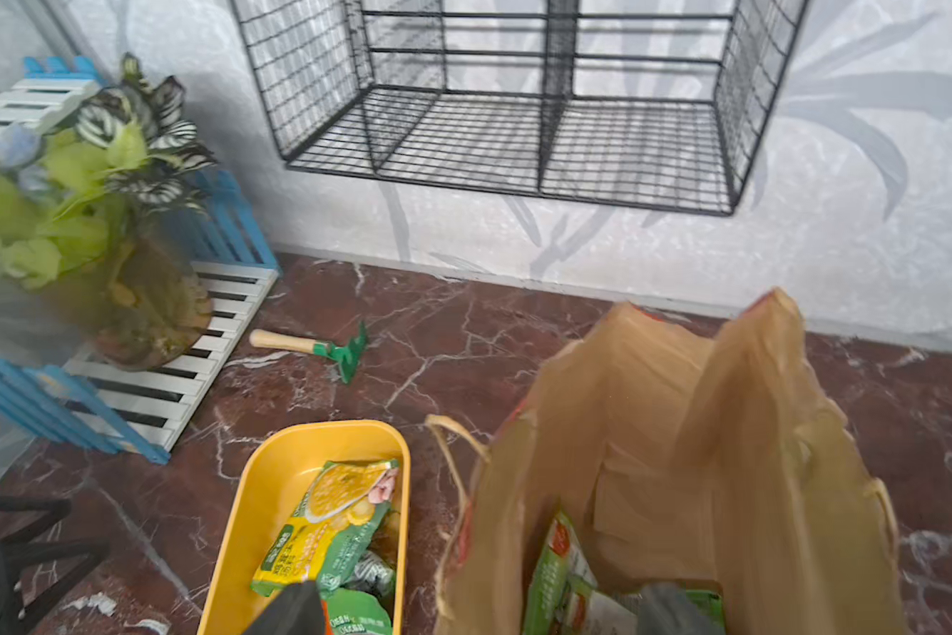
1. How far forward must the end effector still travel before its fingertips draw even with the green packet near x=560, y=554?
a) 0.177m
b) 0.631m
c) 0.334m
a) 0.177m
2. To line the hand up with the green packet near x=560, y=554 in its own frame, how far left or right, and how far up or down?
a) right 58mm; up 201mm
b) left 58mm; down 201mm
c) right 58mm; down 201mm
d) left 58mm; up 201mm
c) right 58mm; down 201mm
